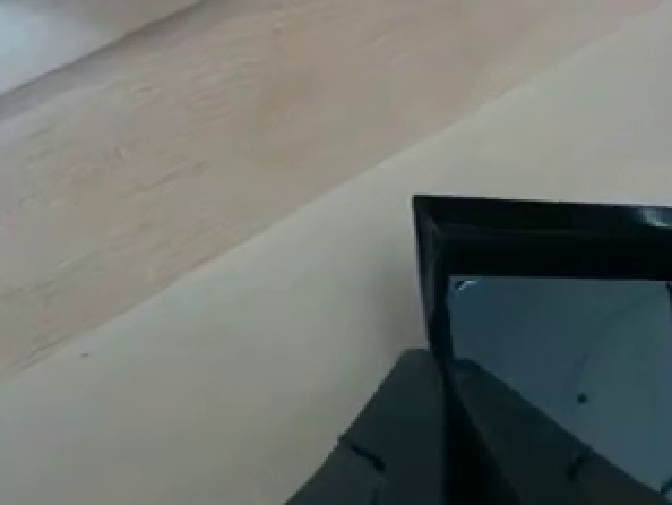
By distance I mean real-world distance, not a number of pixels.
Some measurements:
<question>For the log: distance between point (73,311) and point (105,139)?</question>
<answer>around 0.033 meters</answer>
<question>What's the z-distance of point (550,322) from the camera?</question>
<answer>around 0.123 meters</answer>
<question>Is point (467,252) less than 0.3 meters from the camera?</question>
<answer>yes</answer>
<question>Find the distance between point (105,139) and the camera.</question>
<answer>around 0.137 meters</answer>
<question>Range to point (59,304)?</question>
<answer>around 0.124 meters</answer>
